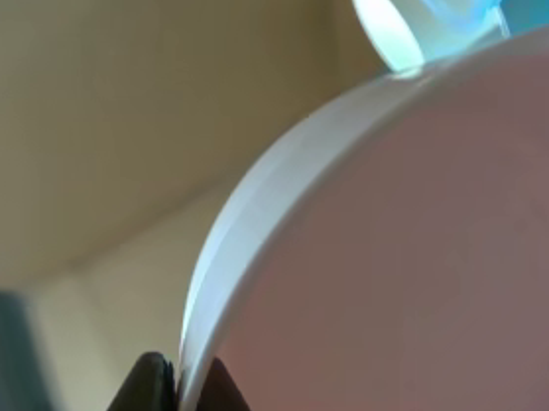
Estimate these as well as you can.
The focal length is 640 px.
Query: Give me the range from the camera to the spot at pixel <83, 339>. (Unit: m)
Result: roughly 1.311m
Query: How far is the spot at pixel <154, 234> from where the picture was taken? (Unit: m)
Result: roughly 1.267m
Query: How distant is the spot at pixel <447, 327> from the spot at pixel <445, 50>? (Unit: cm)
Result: roughly 28.5cm
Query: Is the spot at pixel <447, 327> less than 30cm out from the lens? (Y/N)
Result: Y
